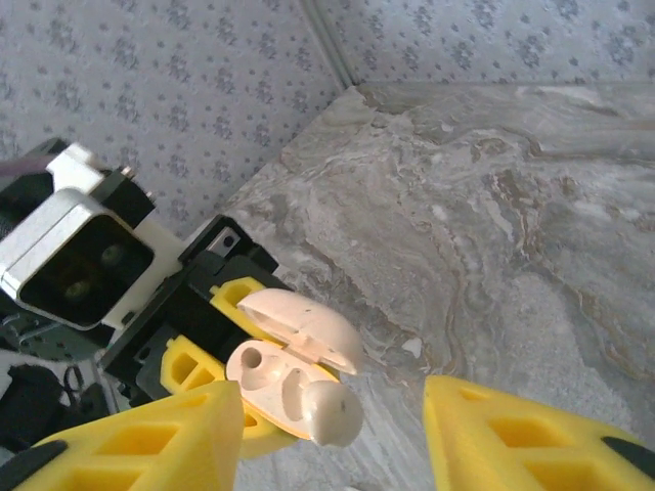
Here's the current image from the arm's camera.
> Which way is the lid at [314, 331] from the fingertips, left or right, and how far?
0.006 m left
> Distance from the jaw tips to the lid at [314, 331] along the approach axis?
0.033 m
